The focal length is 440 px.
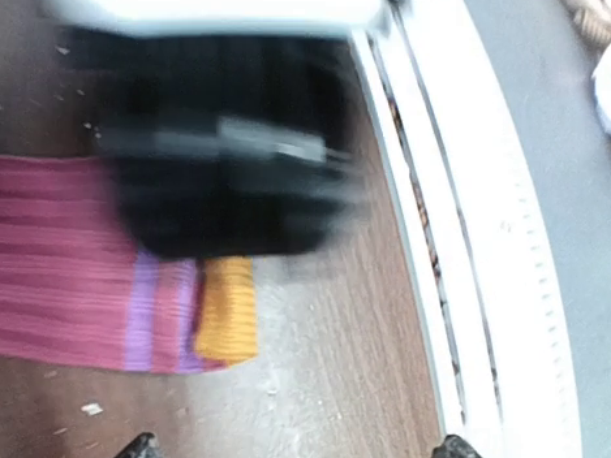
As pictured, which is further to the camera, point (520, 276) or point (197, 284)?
point (520, 276)

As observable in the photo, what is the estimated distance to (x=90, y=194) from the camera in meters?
0.150

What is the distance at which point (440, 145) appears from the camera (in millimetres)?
251

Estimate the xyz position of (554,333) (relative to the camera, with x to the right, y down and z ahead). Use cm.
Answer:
(16.8, 7.0, 25.7)

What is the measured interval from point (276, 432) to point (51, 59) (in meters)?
0.186

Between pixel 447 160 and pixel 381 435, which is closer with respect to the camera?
pixel 381 435

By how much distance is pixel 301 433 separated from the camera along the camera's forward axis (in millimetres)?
170

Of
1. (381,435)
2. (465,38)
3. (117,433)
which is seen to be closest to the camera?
(117,433)

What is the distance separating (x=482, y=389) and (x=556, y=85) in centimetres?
29.3

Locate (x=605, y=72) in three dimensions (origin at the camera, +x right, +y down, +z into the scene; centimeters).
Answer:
(33.2, -17.3, 38.7)

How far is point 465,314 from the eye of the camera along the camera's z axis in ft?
0.743

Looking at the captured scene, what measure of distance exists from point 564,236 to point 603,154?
0.153 m

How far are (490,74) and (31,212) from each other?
30.5cm

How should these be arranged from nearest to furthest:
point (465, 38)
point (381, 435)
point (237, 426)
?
point (237, 426) → point (381, 435) → point (465, 38)

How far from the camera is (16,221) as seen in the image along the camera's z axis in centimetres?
13.8

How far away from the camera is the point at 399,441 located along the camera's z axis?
0.190m

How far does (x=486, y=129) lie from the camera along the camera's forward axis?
273 mm

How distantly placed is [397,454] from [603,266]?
0.254 meters

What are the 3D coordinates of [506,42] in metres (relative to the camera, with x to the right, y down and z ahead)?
(0.171, -0.159, 0.324)

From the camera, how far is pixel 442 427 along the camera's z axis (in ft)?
0.667

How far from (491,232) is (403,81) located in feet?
0.347

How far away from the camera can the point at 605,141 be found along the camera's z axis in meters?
0.377

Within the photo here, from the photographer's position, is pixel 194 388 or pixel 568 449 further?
pixel 568 449
